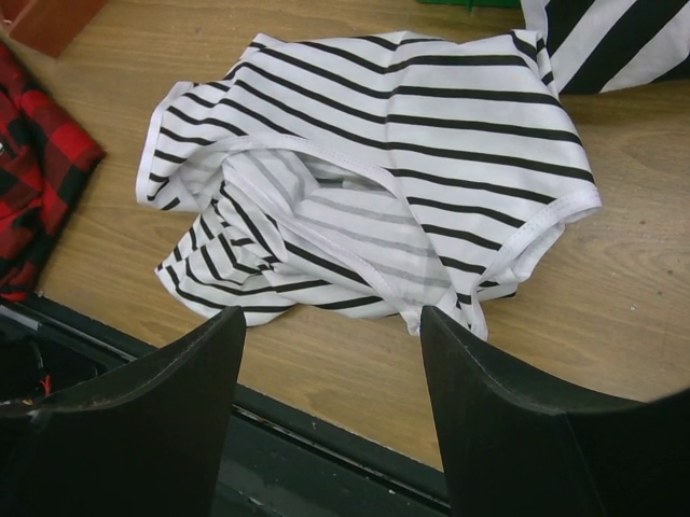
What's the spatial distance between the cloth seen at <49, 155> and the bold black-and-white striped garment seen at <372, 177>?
35.5cm
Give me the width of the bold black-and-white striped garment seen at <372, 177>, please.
20.8cm
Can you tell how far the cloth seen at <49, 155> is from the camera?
43.2cm
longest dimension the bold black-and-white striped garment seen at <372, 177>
30.6cm
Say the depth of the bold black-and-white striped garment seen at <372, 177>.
30.1cm
